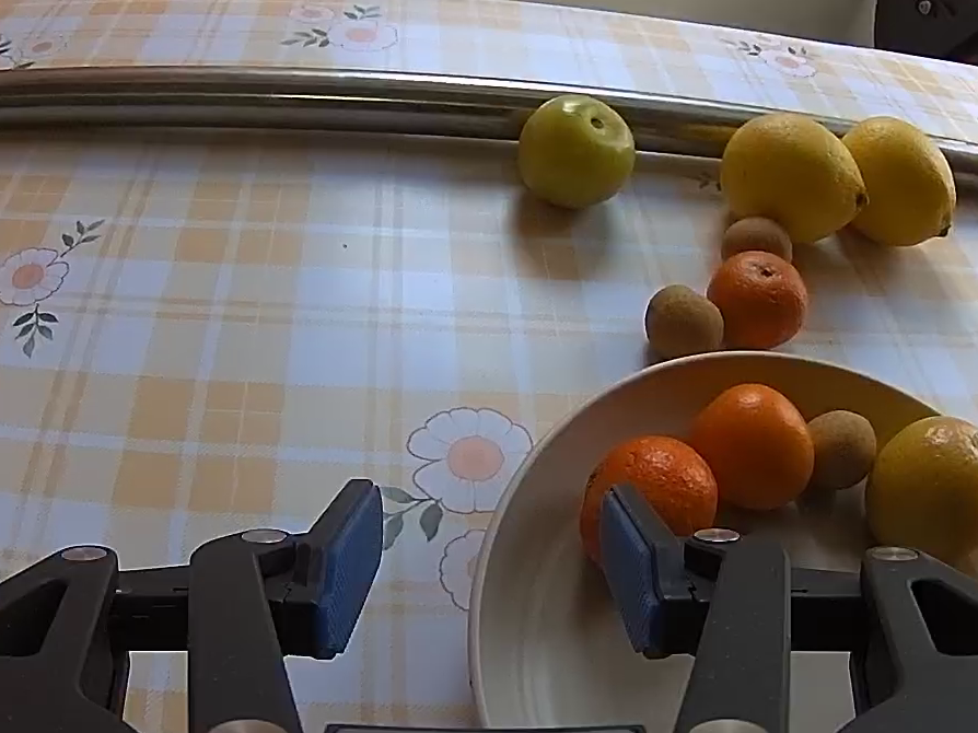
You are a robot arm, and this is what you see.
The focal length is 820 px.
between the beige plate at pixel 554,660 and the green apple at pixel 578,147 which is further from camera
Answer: The green apple.
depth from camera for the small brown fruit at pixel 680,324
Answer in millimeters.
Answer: Approx. 278mm.
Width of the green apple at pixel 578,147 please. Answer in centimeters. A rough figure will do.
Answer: Approx. 5cm.
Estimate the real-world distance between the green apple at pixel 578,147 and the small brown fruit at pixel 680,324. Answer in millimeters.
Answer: Approx. 84mm.
